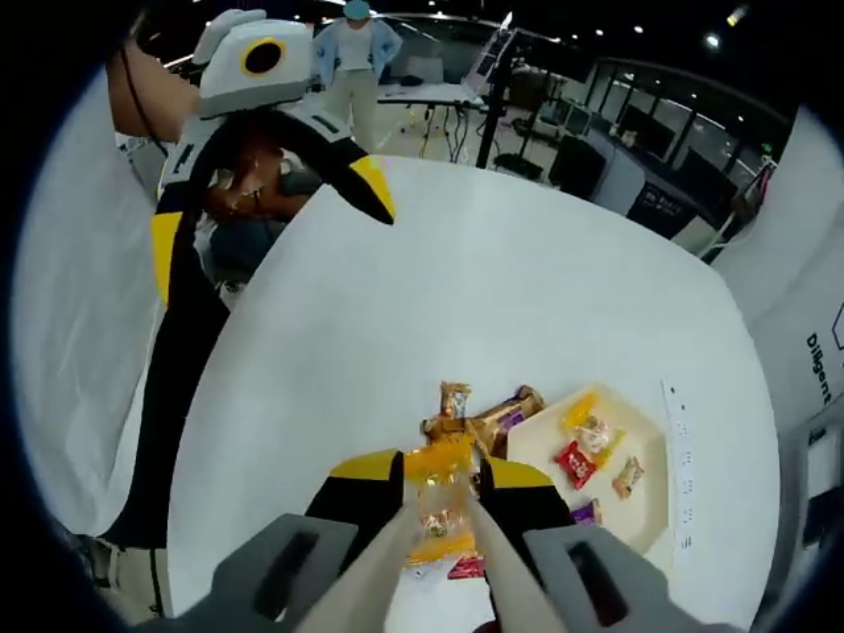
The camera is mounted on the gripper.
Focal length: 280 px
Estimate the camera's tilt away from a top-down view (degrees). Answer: 36
